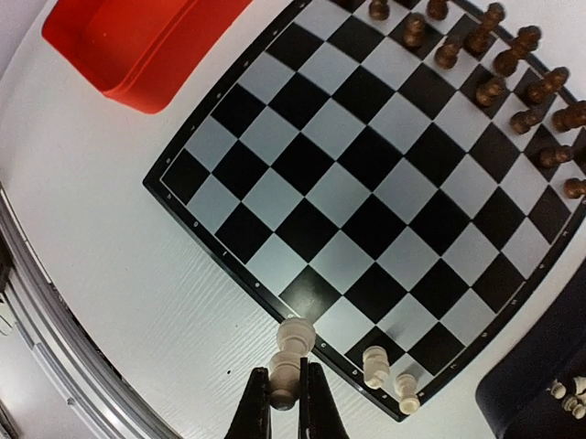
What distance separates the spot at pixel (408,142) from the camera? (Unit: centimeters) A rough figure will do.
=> 19 cm.
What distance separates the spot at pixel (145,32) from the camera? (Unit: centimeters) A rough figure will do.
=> 25 cm.
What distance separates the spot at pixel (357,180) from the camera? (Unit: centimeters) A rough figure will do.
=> 20 cm.
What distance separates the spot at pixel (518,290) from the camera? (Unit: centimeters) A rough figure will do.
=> 18 cm.
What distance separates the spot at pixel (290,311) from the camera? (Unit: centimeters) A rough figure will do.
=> 21 cm.
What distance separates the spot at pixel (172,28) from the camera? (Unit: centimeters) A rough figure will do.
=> 19 cm.
